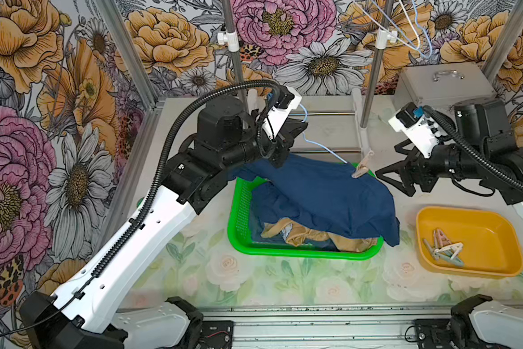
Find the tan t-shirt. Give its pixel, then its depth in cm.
(294, 235), 80.4 cm
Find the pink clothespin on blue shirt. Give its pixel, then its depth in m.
(441, 239), 0.887 m
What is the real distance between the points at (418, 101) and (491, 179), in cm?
57.8
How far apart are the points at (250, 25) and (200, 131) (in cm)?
63.5
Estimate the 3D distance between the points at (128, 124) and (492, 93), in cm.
116.8
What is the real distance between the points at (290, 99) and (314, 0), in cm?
54.5
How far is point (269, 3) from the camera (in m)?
1.00
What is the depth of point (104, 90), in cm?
99.1
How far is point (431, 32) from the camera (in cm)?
107.4
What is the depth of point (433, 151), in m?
0.58
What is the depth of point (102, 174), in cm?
97.5
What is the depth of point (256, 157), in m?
0.59
